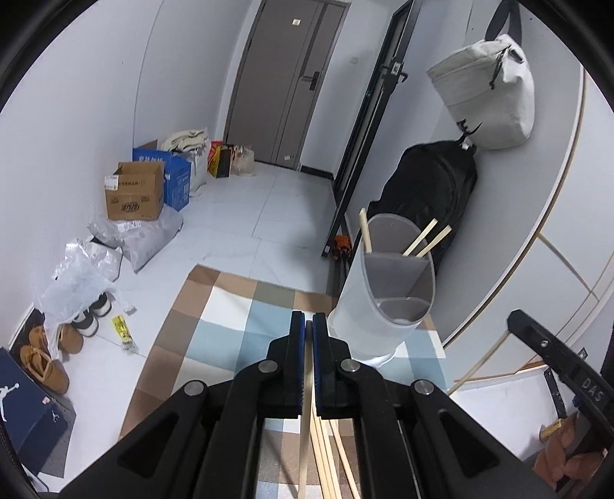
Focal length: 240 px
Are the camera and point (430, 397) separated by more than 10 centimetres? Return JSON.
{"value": false}

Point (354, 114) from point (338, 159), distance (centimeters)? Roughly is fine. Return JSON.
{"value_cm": 52}

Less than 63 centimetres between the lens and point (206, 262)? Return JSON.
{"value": false}

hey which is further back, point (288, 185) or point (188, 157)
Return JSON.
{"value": "point (288, 185)"}

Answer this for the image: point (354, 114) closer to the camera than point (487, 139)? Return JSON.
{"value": false}

